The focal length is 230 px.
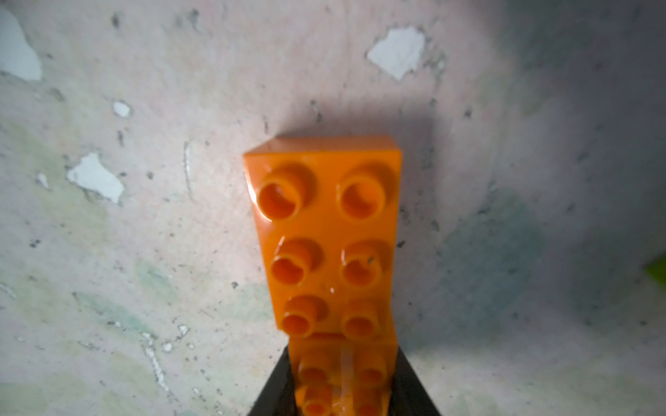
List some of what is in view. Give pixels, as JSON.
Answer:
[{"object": "loose orange brick", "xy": [325, 233]}]

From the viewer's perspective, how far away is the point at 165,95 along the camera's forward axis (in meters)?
0.062

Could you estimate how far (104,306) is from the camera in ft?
0.323

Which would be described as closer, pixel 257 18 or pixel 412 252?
pixel 257 18

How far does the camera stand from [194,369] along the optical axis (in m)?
0.112

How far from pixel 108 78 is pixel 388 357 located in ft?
0.343

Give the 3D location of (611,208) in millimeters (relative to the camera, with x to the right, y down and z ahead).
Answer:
(76, -2, 65)

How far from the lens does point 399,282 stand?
0.081m

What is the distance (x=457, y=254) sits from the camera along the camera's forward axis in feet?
0.244

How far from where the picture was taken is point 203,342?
103 millimetres

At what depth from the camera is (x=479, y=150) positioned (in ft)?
0.201

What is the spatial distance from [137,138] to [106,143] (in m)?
0.011

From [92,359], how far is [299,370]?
0.121 m

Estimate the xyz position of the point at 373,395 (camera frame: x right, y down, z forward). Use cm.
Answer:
(1.2, 5.3, 7.3)

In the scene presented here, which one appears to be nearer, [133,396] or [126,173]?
[126,173]

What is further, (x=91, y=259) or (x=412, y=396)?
(x=91, y=259)

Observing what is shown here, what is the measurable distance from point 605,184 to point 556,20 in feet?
0.138

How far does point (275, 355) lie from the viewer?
10.3 centimetres
